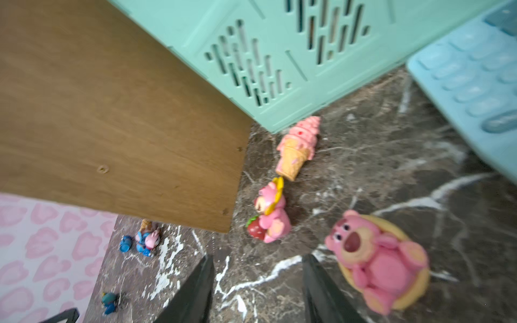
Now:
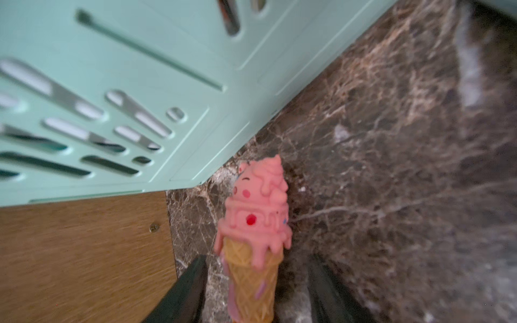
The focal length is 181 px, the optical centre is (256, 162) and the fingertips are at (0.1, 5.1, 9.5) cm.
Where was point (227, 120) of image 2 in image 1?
[304, 96]
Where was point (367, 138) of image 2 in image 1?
[360, 120]
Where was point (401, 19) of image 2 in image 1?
[389, 77]
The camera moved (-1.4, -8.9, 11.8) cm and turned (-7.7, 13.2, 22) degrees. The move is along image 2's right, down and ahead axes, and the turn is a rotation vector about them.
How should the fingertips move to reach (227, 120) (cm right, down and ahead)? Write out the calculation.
Same point in image 1: (304, 96)
Lens distortion: small, but non-square pixels can throw off triangulation
Depth ≈ 9.2 cm
Right of the camera = (x − centre x) × depth ÷ focal length = (227 − 256) × 9.2 ÷ 181 = -1.5 cm
Down from the camera = (y − centre y) × depth ÷ focal length = (120 − 162) × 9.2 ÷ 181 = -2.1 cm
Offset = (right, down, depth) − fingertips = (-1.5, -2.1, 9.2) − (0.1, 5.1, 9.5) = (-1.6, -7.2, -0.3) cm
Between the fingers? no
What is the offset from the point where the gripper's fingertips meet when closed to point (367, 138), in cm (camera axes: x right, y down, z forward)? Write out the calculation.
Same point in image 1: (360, 120)
Lens distortion: small
Corrected for the turn = (360, 120) rotated by (7.7, -13.2, -22) degrees = (289, 71)
Parallax in x = 289 − 367 = -78 px
Pixels from centre = 289 − 256 = 33 px
Depth = (focal length × move right − pixels from centre × move ahead) ÷ parallax = (181 × (-1.4) − 33 × 11.8) ÷ (-78) = (-253.4 − 389.4) ÷ (-78) = -642.8 ÷ (-78) = 8.2 cm
Right of the camera = (x − centre x) × depth ÷ focal length = (367 − 256) × 8.2 ÷ 181 = 5.0 cm
Down from the camera = (y − centre y) × depth ÷ focal length = (138 − 162) × 8.2 ÷ 181 = -1.1 cm
Offset = (right, down, depth) − fingertips = (5.0, -1.1, 8.2) − (0.1, 5.1, 9.5) = (4.9, -6.2, -1.3) cm
Between the fingers? no
